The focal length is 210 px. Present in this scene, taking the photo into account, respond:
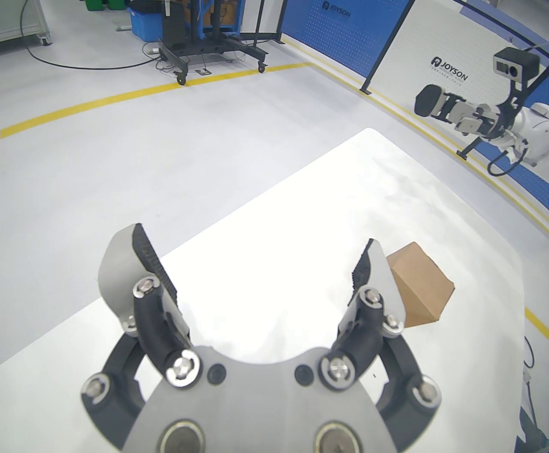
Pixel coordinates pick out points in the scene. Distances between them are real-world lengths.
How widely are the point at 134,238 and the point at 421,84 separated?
3.316 m

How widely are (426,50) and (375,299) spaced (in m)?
3.279

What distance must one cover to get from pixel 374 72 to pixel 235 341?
3422mm

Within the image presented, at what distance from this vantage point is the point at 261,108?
176.3 cm

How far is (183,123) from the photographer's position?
4.567 feet

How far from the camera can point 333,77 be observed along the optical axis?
108.08 inches

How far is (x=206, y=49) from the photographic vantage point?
5.993 feet

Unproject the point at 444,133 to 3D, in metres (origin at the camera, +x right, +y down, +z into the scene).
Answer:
(2.279, -1.210, 2.422)

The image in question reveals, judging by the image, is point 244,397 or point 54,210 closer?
point 244,397

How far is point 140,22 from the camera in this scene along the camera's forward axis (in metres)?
1.901

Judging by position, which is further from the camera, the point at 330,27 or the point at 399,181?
the point at 330,27

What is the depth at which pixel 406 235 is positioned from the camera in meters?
0.422

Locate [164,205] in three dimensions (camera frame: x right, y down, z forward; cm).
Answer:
(-49.0, -12.3, 101.3)

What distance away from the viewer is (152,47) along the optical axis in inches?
76.32

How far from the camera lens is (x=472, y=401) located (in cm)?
27.2

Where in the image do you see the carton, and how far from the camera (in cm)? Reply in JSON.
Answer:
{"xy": [419, 285], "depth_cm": 25.1}

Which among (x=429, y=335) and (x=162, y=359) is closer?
(x=162, y=359)

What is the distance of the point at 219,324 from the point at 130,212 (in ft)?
3.044
